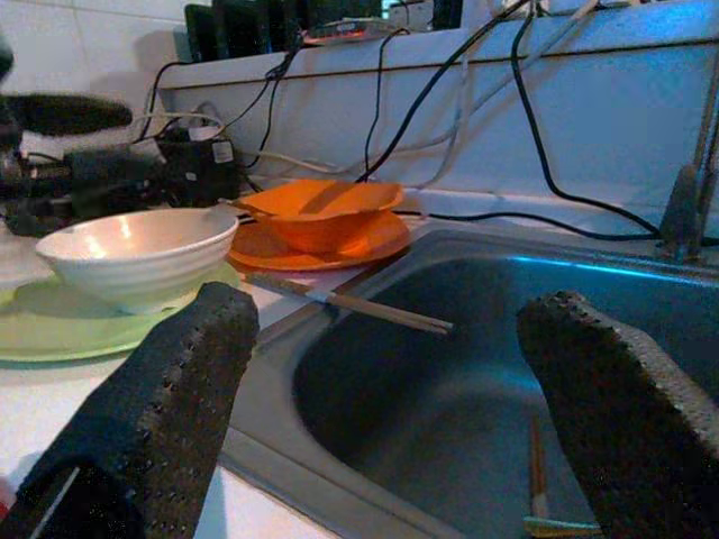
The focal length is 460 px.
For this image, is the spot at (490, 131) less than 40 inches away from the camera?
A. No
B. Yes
B.

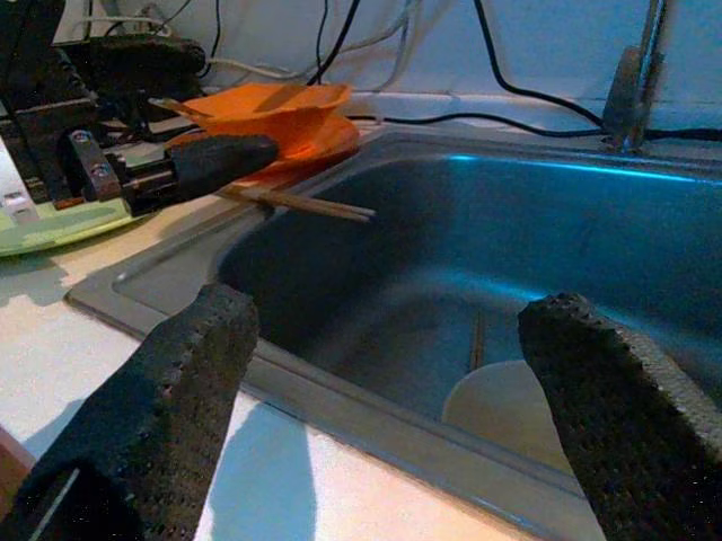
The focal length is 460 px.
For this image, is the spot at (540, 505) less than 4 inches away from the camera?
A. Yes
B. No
B.

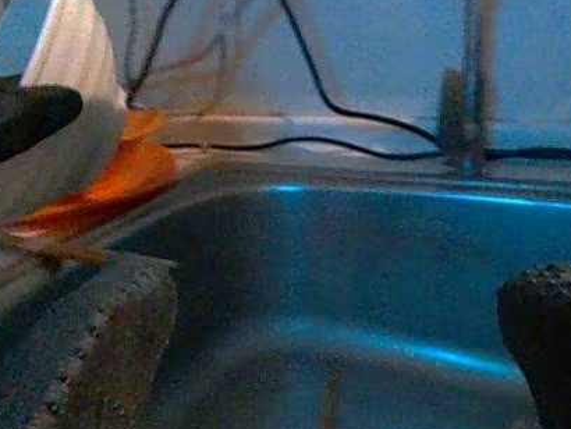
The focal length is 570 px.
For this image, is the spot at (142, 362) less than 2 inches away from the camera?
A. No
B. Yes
A.

